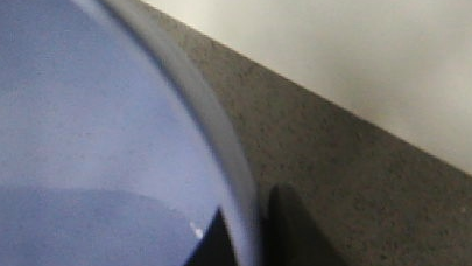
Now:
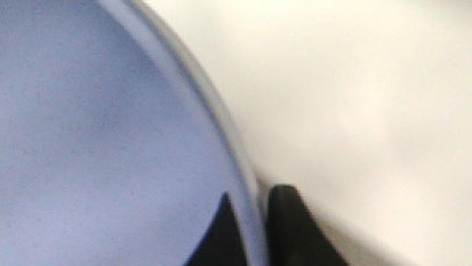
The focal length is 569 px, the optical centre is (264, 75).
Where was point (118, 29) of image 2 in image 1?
moved
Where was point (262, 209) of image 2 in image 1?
on the gripper
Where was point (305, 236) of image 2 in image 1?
on the gripper
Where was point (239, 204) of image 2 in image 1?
on the gripper
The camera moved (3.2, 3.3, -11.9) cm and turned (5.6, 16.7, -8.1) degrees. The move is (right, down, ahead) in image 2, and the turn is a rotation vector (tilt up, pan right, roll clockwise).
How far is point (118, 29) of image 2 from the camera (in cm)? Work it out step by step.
Match in image 1: it moved, so can't triangulate
Depth ≈ 12.9 cm
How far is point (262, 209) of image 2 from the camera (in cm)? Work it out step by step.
Match in image 1: it moves with the camera, so can't triangulate
Depth ≈ 10.2 cm
